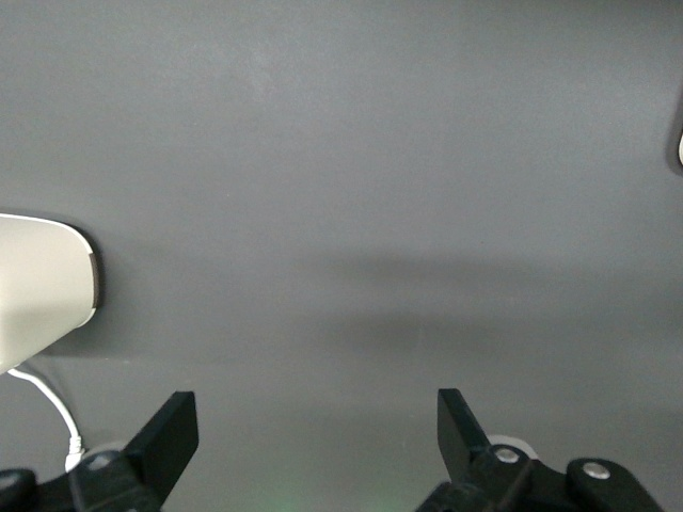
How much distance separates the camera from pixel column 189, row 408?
about 15 centimetres
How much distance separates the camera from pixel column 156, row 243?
about 50 centimetres
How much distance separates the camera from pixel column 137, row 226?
about 49 centimetres
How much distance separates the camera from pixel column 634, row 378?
about 55 centimetres
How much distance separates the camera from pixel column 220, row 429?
about 57 centimetres
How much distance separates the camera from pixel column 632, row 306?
about 53 centimetres
